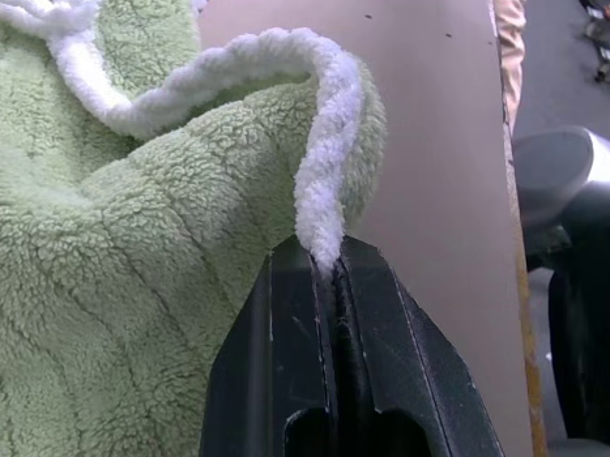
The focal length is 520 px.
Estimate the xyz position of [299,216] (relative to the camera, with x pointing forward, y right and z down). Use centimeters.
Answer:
(8.1, -0.1, -0.2)

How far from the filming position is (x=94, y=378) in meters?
0.089

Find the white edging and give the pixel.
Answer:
(323, 174)

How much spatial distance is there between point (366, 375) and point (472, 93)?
16.6cm

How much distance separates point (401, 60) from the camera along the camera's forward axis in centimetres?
20.4

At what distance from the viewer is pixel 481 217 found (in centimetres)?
16.4

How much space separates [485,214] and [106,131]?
11.5 centimetres

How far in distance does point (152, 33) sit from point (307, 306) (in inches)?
4.11

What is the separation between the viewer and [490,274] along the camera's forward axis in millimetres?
152

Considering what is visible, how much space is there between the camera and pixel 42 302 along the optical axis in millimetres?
87

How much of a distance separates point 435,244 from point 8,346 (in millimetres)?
113

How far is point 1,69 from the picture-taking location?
0.121 meters

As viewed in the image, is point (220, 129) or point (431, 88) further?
point (431, 88)

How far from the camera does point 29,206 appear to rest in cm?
8.8

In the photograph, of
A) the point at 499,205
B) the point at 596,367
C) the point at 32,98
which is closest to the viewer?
the point at 32,98

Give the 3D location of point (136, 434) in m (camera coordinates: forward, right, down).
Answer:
(0.087, -0.029, 0.035)

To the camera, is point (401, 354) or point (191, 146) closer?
point (401, 354)

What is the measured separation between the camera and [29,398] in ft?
0.290
